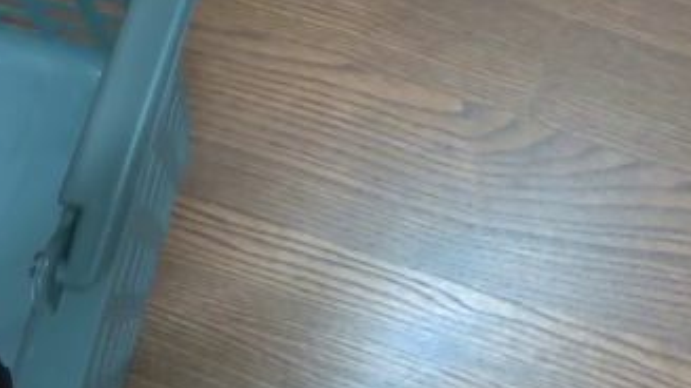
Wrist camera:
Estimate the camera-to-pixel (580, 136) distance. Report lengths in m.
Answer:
Estimated at 0.477 m.
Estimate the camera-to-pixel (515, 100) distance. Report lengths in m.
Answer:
Estimated at 0.478 m.
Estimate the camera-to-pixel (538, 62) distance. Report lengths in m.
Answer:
Estimated at 0.484 m.
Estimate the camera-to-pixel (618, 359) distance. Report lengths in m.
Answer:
Estimated at 0.452 m.
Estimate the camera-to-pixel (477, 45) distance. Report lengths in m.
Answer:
Estimated at 0.483 m.
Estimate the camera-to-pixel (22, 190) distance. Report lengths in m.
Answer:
Estimated at 0.417 m.
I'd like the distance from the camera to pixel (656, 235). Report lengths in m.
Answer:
Depth: 0.468 m.
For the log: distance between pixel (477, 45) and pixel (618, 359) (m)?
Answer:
Around 0.234 m.
